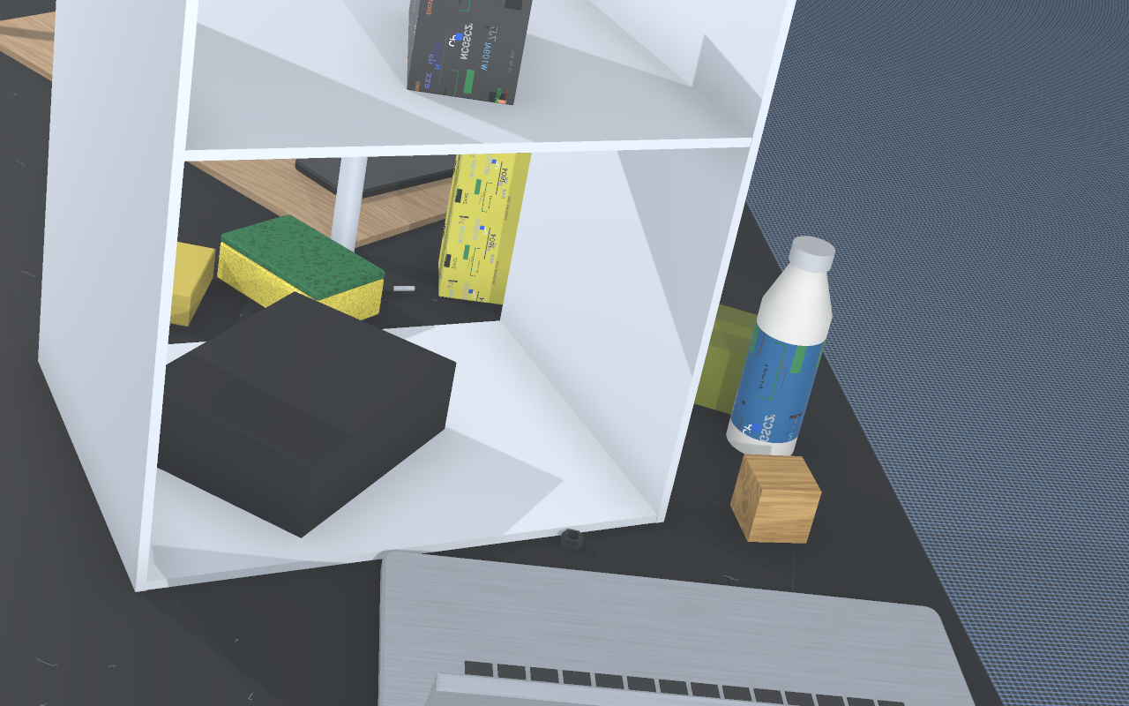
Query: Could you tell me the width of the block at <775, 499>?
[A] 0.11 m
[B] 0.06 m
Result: B
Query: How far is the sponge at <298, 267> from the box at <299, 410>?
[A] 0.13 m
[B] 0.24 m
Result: B
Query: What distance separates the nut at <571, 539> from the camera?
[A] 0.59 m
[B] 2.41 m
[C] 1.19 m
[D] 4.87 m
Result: C
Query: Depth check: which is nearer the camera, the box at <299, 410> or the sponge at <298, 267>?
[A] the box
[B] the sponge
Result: A
